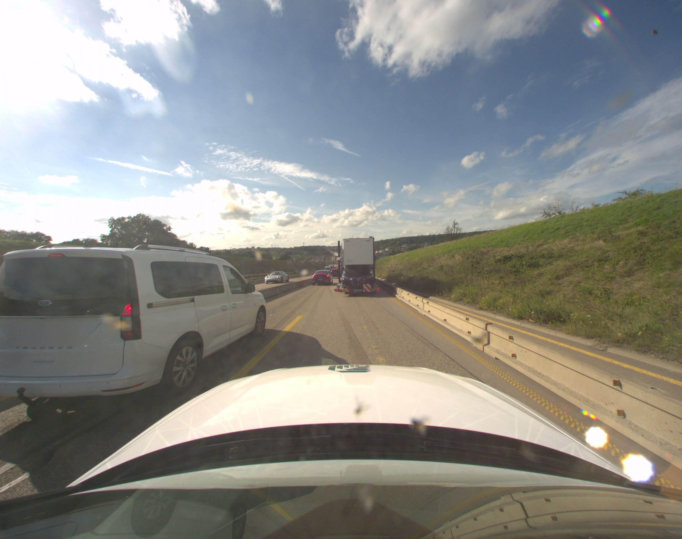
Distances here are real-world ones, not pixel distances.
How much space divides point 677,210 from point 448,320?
46.6ft

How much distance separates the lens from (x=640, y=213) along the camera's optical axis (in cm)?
1443

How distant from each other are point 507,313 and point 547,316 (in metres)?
1.14

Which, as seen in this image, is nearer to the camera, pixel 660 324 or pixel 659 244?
pixel 660 324

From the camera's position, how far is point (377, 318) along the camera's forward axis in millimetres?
7875

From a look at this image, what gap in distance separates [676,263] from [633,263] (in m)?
1.23

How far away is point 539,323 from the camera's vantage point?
6.29 meters

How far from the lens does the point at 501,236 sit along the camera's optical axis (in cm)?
2863

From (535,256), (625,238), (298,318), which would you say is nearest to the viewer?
(298,318)

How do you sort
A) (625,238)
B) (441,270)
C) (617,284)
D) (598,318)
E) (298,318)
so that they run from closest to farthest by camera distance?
1. (598,318)
2. (298,318)
3. (617,284)
4. (625,238)
5. (441,270)

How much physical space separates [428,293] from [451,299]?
2.78m

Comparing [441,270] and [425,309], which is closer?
[425,309]

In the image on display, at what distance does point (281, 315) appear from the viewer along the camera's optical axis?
27.4 feet

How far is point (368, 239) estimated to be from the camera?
1449cm

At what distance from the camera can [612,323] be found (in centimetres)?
530

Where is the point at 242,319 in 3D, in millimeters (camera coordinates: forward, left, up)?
(4952, 2000, -989)

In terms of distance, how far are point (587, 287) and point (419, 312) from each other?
610 centimetres

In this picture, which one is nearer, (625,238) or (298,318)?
(298,318)

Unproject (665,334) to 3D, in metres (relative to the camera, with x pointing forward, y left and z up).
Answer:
(3.80, -4.76, -0.98)

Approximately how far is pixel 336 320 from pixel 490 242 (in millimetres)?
26749

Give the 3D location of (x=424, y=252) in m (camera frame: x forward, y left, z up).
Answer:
(54.29, -16.68, 3.22)

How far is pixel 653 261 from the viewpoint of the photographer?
873cm

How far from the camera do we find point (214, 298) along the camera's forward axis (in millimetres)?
4072
